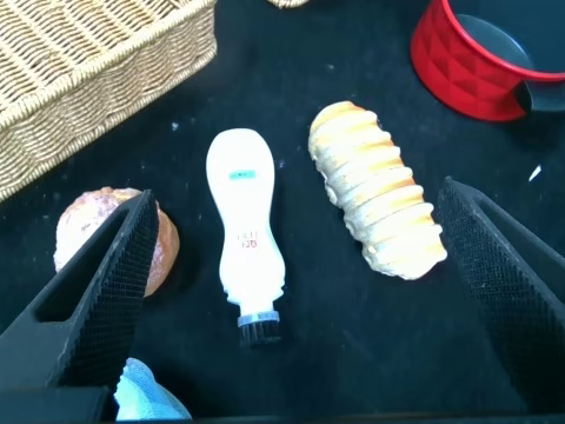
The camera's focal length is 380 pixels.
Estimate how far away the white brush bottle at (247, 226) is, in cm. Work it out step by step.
Real size ≈ 14.7 cm
Edges: (235, 130), (262, 342)
Size in pixels = √((262 - 235)² + (342 - 130)²) = 214 px
Distance from the camera = focal length × real size / size in pixels = 380 × 14.7 / 214 = 26.1 cm
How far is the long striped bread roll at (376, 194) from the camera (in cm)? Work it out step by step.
Real size ≈ 14.5 cm
Edges: (326, 107), (422, 274)
Size in pixels = √((422 - 326)² + (274 - 107)²) = 193 px
Distance from the camera = focal length × real size / size in pixels = 380 × 14.5 / 193 = 28.5 cm
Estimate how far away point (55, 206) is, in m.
0.272
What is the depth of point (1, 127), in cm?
22.3
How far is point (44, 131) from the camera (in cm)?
25.1
